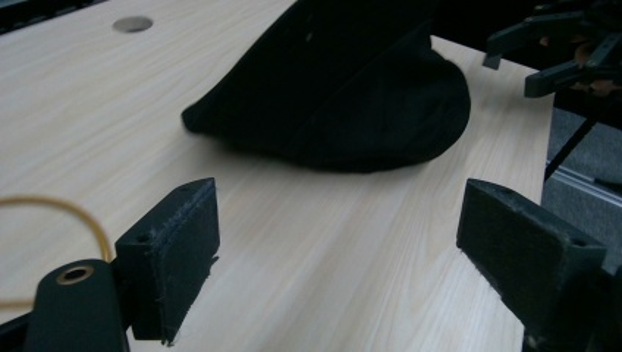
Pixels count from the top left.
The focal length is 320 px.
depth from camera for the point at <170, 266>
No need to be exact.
3 in

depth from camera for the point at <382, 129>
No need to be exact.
10 in

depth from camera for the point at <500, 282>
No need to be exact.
3 in

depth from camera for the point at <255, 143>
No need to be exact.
10 in

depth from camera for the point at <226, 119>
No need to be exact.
9 in

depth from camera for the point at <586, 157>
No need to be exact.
55 in

